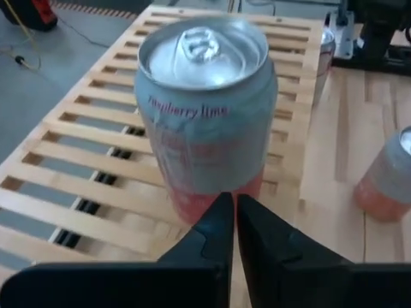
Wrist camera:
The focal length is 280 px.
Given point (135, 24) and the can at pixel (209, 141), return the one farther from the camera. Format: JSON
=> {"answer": "point (135, 24)"}
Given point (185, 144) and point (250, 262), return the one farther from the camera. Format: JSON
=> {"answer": "point (185, 144)"}
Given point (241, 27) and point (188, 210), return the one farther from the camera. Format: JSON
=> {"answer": "point (188, 210)"}
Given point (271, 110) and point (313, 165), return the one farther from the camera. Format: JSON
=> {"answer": "point (313, 165)"}
